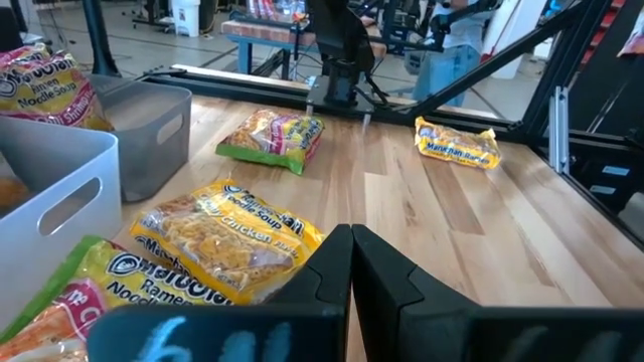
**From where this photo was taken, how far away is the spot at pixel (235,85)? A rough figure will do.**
~63 cm

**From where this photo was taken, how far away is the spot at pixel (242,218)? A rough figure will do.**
~28 cm

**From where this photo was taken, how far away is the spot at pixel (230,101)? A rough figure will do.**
~61 cm

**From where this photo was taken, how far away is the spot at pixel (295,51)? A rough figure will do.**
~157 cm

